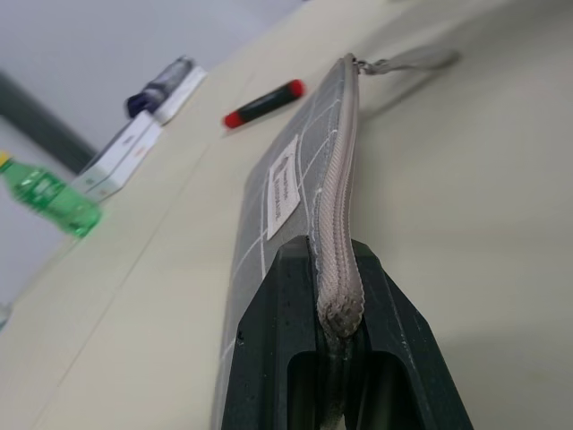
How far are the spot at (200, 168) and the spot at (410, 97) from each other? I need it in centimetres. Just the number.
26
What's the straight distance from the spot at (75, 224) over to the spot at (235, 132)? I need it in centimetres. Just the number.
30
How far back from the lens is the spot at (200, 168)? I need it in centimetres. Just the number.
41
farther from camera: the spot at (235, 132) or the spot at (352, 405)?
spot at (235, 132)
Between the spot at (352, 405) and the spot at (299, 179), what's the distance? I need it in centimetres. Just the number.
10
Compute the depth of the spot at (75, 224) in camera coordinates. I need it in centimetres. Just the number.
52
Which one is deeper in the image, the spot at (268, 275) or the spot at (299, 179)?
spot at (299, 179)
